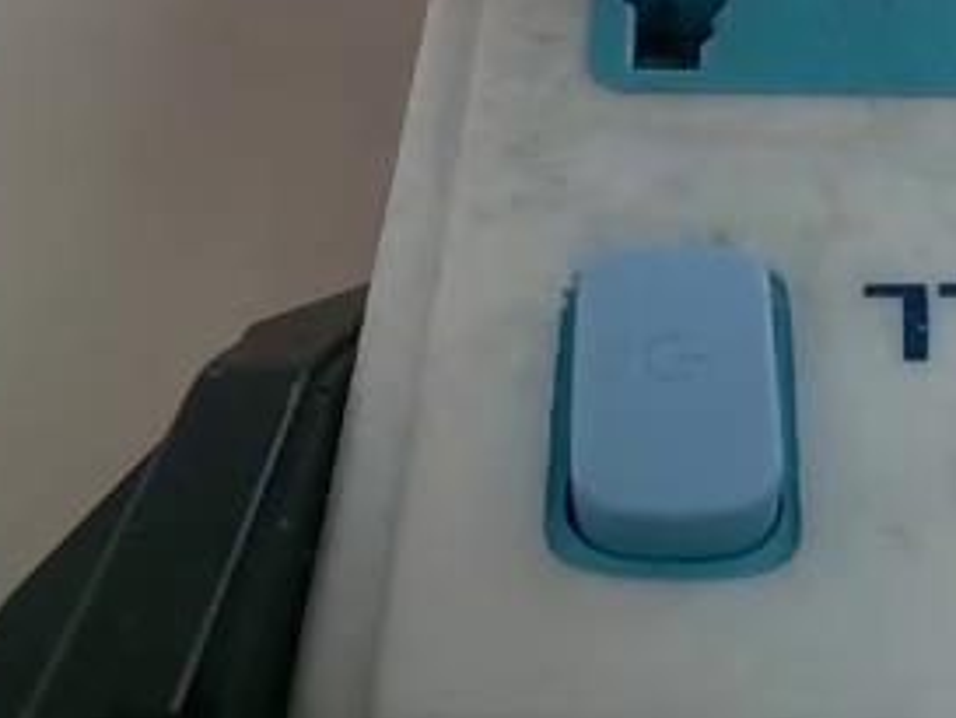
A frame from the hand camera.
The physical width of the pale blue switch at [674, 344] comes out to 11 mm.
The range from the camera to the pale blue switch at [674, 344] is 72 mm.
